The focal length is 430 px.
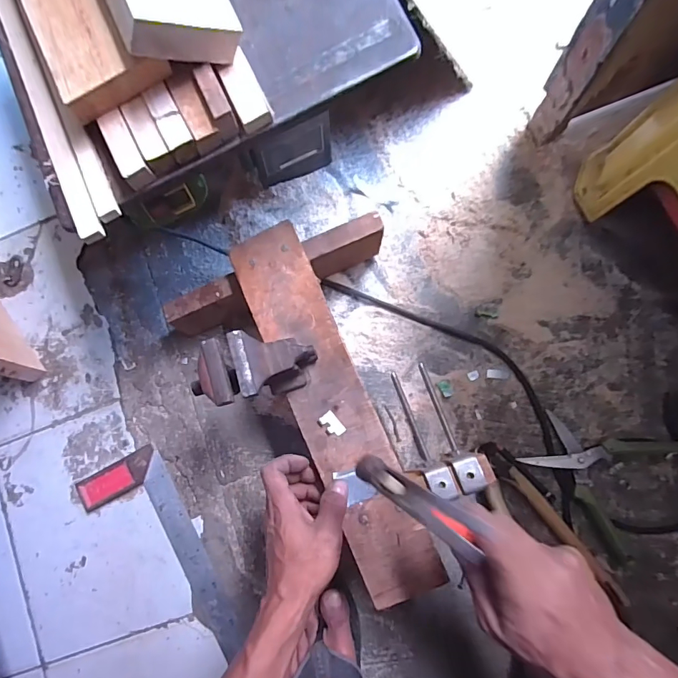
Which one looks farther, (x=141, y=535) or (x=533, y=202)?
(x=533, y=202)

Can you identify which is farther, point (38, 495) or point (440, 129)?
point (440, 129)

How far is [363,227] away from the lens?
0.522m

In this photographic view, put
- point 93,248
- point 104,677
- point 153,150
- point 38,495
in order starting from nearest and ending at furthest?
point 153,150 → point 104,677 → point 38,495 → point 93,248

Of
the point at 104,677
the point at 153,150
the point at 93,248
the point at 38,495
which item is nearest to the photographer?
the point at 153,150

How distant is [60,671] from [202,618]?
203 mm

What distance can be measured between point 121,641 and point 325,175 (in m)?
0.675

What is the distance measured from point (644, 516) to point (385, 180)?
51.2 cm

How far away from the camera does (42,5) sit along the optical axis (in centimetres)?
35.1

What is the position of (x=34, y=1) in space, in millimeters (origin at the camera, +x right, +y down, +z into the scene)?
(-248, -268, 353)

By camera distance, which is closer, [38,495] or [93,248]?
[38,495]

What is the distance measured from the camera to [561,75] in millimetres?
553

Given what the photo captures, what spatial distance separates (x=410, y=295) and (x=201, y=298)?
269 mm

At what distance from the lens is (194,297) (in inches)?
20.10

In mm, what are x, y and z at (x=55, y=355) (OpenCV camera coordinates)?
(-408, 24, 566)

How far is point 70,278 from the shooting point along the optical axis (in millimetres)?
590

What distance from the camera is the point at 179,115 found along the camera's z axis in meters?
0.361

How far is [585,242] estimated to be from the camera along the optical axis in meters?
0.608

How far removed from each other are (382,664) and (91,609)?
1.246 ft

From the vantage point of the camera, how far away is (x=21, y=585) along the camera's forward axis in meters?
0.485

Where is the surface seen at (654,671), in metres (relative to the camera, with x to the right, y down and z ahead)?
(0.207, 0.224, 0.293)

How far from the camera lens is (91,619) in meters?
0.484

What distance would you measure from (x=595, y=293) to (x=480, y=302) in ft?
0.443
